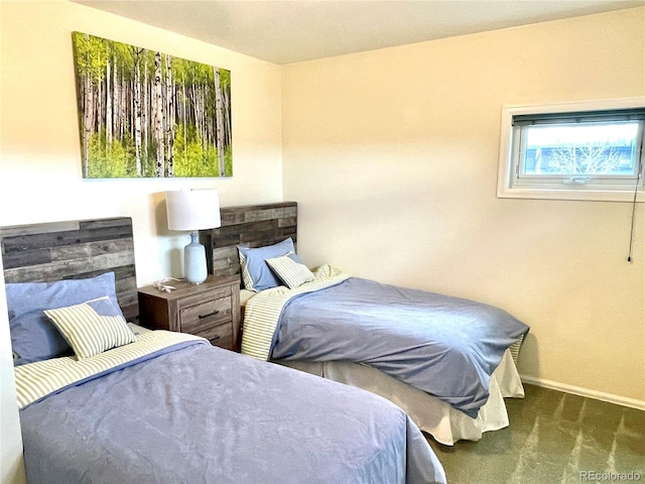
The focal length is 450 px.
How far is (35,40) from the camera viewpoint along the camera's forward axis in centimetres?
231

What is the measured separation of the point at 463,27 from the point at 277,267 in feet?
6.77

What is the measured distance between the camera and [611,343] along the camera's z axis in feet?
9.28

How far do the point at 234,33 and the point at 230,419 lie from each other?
2.46 meters

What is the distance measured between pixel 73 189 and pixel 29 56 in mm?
696

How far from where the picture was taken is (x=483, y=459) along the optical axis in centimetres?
228

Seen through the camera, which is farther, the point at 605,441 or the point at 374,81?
the point at 374,81

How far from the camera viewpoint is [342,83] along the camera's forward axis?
11.9 ft

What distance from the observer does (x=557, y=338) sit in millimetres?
2988

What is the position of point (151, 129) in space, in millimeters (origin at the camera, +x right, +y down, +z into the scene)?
(-1097, -722, 2887)

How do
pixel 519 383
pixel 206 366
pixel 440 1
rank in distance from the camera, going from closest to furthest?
pixel 206 366, pixel 440 1, pixel 519 383

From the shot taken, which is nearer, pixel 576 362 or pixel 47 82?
pixel 47 82

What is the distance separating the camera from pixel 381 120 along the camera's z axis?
351 centimetres

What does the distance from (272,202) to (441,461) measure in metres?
2.48

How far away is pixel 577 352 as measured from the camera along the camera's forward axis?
293 cm

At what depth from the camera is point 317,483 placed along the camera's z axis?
4.43ft

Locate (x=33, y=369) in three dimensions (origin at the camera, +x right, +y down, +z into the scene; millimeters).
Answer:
(-1239, 547, 1928)

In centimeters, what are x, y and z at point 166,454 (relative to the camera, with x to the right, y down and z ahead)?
(-50, 68, 144)

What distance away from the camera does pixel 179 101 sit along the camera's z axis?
3.05m

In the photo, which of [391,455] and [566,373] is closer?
[391,455]

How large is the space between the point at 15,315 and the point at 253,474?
4.77 feet

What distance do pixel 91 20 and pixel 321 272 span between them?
2.31 metres

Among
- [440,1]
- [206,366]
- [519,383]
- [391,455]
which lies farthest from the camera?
[519,383]
